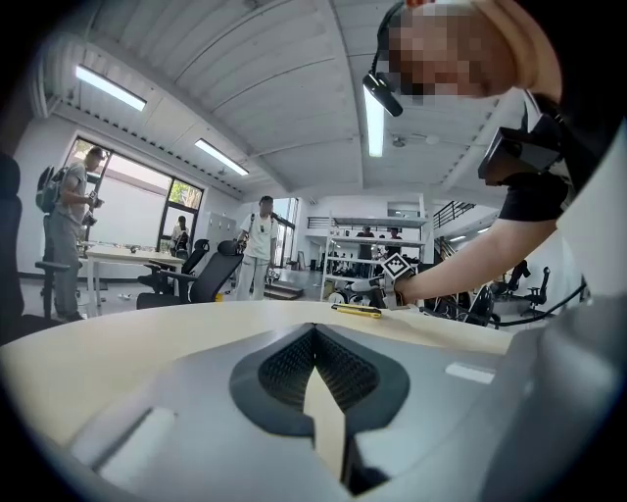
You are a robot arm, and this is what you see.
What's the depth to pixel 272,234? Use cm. Around 204.8 centimetres.
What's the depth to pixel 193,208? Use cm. Around 342.8 centimetres.
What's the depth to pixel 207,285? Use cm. Around 108.1 centimetres.
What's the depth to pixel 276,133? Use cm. Around 204.2 centimetres.
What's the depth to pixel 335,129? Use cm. Around 187.4 centimetres.
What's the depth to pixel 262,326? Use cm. Around 30.9 centimetres.
